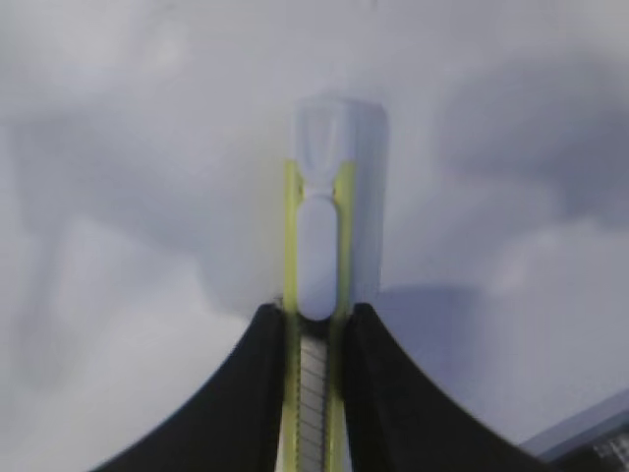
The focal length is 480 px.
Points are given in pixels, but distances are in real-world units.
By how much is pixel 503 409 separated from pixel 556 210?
57 mm

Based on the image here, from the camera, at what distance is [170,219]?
0.393 ft

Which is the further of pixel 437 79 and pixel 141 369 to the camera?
pixel 141 369

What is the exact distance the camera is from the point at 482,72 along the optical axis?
109 millimetres

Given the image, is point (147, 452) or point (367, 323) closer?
point (147, 452)

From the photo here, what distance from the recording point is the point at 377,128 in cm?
11.3

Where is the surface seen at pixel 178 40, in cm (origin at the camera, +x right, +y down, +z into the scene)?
(-3.1, -3.9, 10.8)

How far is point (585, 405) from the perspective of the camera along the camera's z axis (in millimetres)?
132

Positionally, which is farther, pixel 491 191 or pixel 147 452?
pixel 491 191

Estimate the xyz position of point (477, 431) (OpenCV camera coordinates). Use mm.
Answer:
(23, 30, 68)

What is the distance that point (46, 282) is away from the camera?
12.5 cm

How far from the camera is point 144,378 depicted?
132 mm

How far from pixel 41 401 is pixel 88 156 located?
72 mm

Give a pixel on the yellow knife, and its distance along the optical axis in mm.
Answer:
(321, 226), 105 mm

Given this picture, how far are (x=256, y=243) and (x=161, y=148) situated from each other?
0.105 feet

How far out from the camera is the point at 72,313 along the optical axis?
5.01 inches

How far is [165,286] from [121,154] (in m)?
0.035

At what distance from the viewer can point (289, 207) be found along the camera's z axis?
10.8 centimetres
